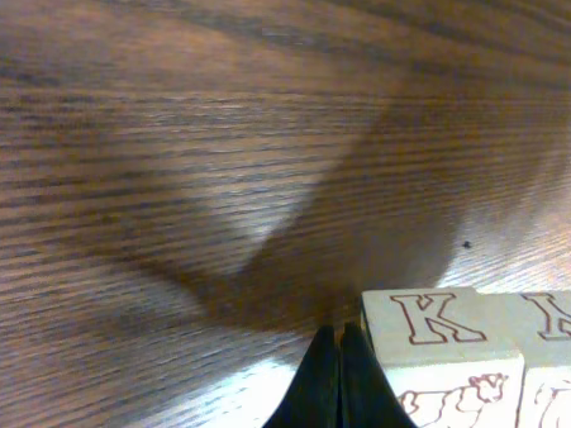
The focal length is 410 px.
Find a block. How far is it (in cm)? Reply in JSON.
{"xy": [451, 365], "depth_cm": 7.7}
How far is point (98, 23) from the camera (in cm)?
6.5
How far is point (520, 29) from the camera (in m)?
0.134
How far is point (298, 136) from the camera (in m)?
0.091
